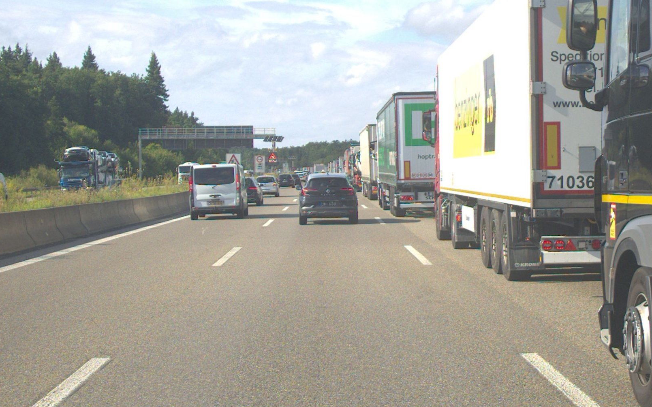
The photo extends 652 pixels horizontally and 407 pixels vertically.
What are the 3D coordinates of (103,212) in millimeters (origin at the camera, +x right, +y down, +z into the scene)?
(-6484, 272, 40579)

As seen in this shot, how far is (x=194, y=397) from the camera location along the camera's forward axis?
31.6 ft

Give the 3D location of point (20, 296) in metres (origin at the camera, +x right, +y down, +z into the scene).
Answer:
(-3.84, 1.16, 17.53)

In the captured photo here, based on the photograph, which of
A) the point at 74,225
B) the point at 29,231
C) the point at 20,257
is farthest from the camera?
the point at 74,225

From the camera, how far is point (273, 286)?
735 inches

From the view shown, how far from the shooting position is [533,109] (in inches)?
675

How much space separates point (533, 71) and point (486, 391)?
8.23m

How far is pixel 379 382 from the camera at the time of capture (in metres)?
10.2

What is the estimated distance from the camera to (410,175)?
145ft

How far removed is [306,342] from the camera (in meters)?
12.5

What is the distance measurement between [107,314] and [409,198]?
30453 millimetres

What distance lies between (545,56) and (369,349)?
18.9ft

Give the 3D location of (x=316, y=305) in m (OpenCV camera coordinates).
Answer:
(-0.11, 1.17, 15.94)

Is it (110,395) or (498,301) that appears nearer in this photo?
(110,395)

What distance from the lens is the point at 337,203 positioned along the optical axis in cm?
4068

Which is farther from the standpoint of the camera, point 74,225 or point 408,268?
point 74,225

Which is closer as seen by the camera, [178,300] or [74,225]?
[178,300]

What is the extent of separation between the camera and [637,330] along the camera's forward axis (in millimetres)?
8902

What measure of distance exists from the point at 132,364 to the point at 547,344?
3749 mm

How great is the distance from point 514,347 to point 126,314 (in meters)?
4.90

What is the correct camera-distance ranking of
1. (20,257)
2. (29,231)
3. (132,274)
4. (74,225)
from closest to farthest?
1. (132,274)
2. (20,257)
3. (29,231)
4. (74,225)

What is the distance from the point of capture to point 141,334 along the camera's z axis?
43.4 ft

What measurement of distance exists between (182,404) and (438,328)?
5.01 metres
